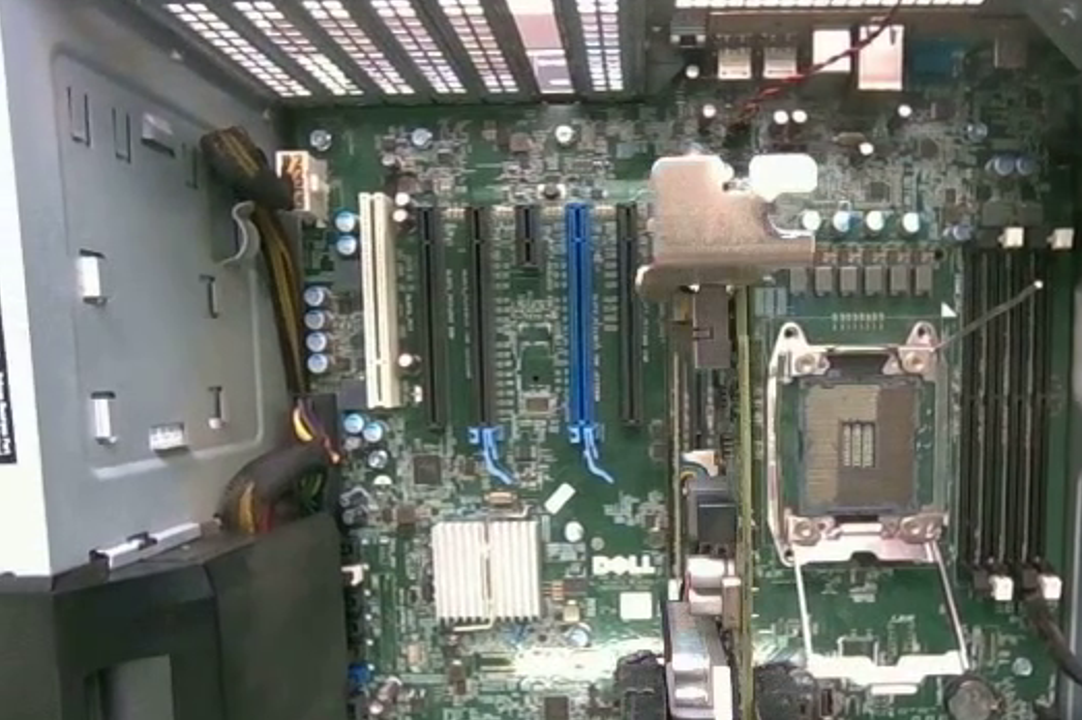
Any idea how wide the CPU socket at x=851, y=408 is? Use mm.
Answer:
approximately 72 mm
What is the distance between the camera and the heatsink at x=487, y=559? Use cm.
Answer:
approximately 33.9 cm
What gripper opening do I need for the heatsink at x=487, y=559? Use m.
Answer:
approximately 0.044 m
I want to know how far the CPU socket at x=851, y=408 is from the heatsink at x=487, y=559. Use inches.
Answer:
approximately 6.5 in
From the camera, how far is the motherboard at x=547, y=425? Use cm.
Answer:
approximately 34.3 cm
